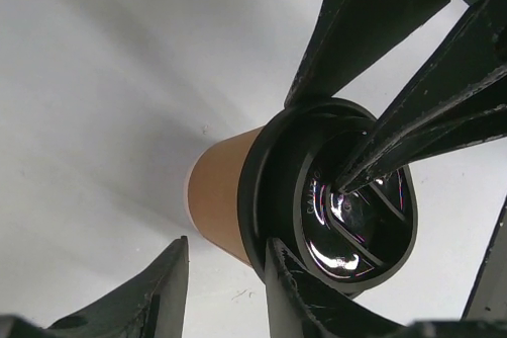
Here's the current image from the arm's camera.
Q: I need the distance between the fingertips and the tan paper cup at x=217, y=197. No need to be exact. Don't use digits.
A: Four centimetres.
